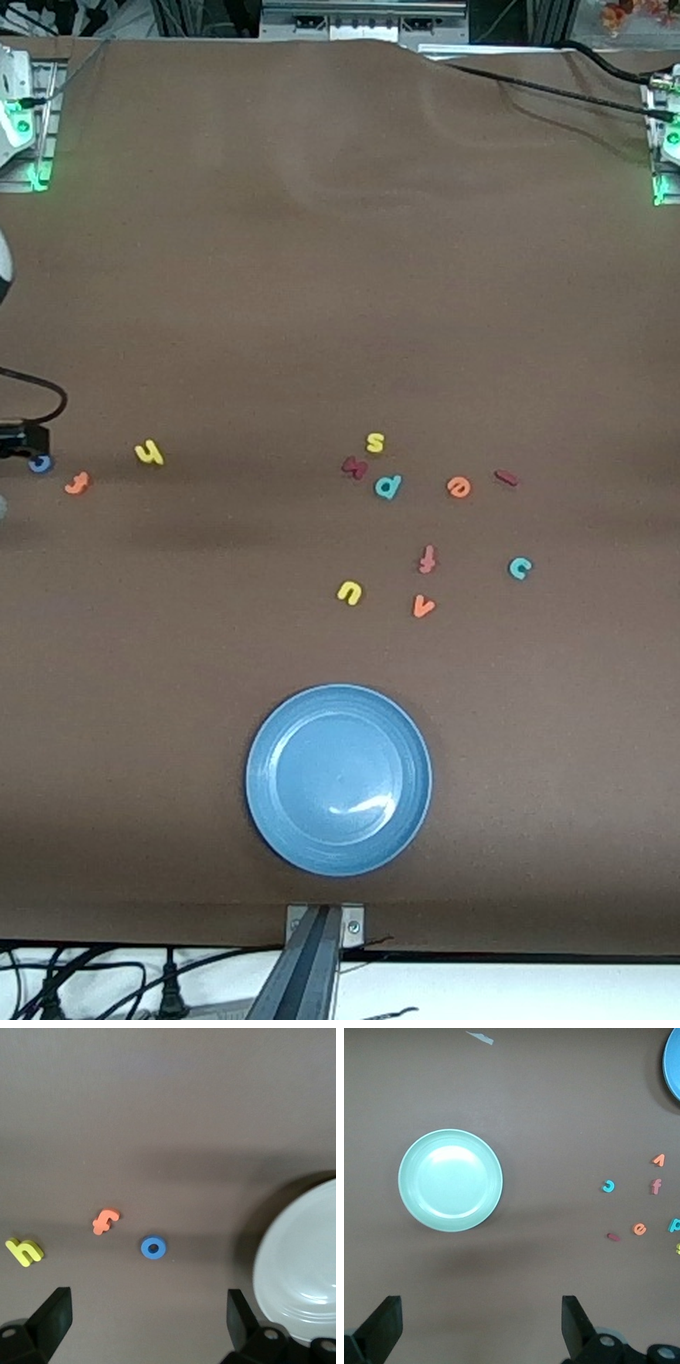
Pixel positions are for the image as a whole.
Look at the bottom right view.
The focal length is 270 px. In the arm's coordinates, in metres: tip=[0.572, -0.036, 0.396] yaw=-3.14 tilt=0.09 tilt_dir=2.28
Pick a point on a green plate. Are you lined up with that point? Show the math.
Green plate: at (451, 1180)
Spot straight below the gripper: (482, 1199)
Offset right in the picture ≈ -0.061 m
Offset up in the picture ≈ 0.040 m
Picture right, in the arm's axes = (cos(yaw), sin(yaw)) = (cos(-3.14), sin(-3.14)) = (-1.000, -0.002)
Picture up, in the arm's axes = (-sin(yaw), cos(yaw)) = (0.002, -1.000)
Move = offset right × picture right + offset up × picture up = -0.061 × (-1.000, -0.002) + 0.040 × (0.002, -1.000) = (0.061, -0.040) m
Target = tip + move = (0.572, -0.036) + (0.061, -0.040) = (0.633, -0.076) m
Length of the move = √(0.061² + (-0.040)²) = 0.073 m
Lined up (within 0.02 m)? 0.073 ≥ 0.02, so no
